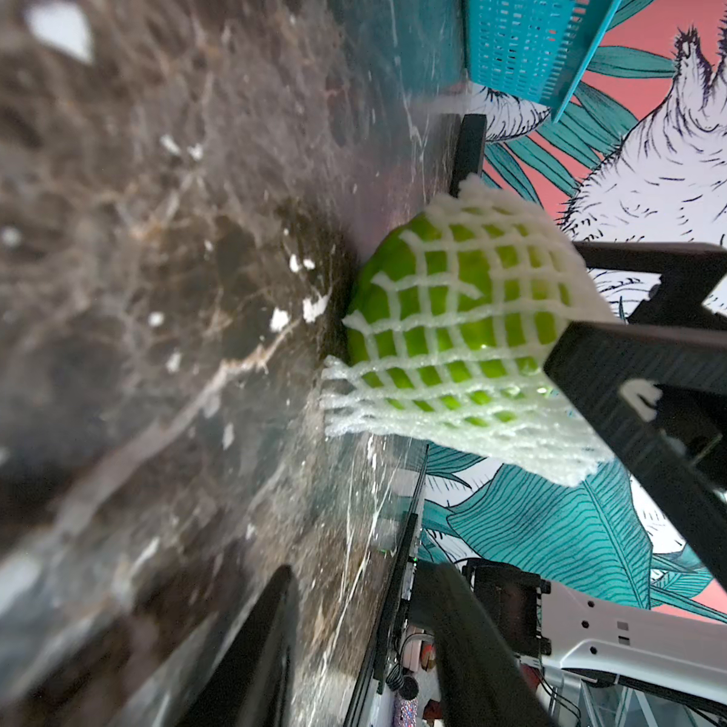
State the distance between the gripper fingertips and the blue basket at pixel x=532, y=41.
16.3 in.

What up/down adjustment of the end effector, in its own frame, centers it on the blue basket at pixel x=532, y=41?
Up by 6.0 in.

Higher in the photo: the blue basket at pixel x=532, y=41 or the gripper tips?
The blue basket at pixel x=532, y=41.

